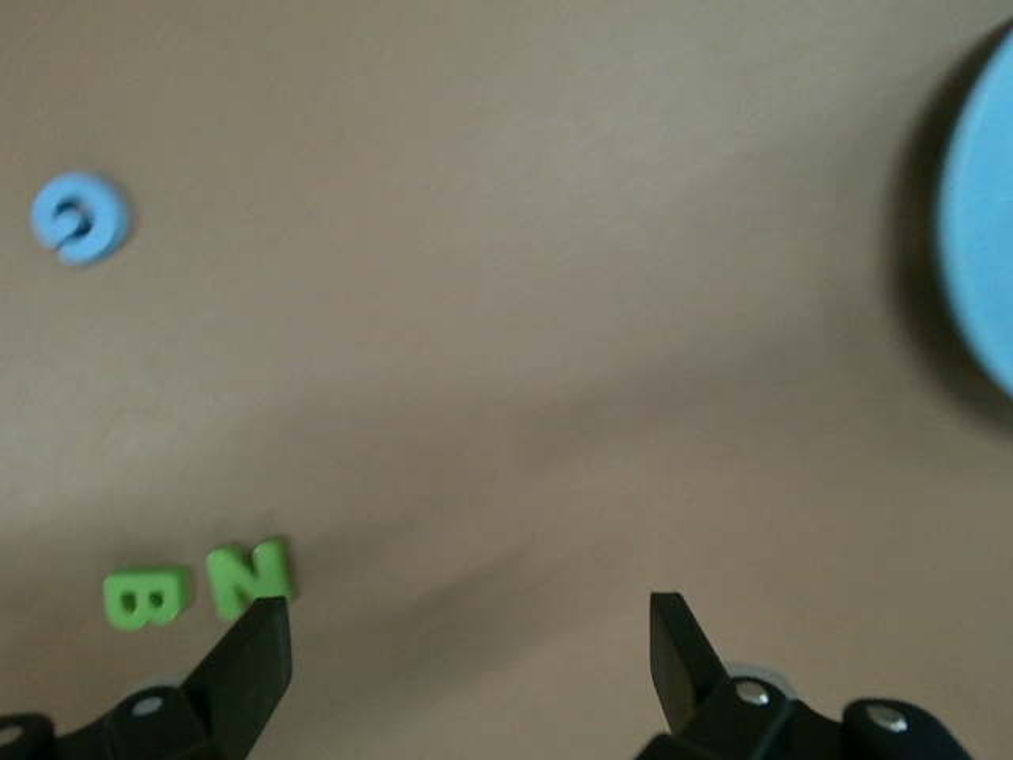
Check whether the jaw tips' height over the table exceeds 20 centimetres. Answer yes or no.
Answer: No.
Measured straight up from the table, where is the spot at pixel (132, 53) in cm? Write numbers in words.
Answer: Zero centimetres.
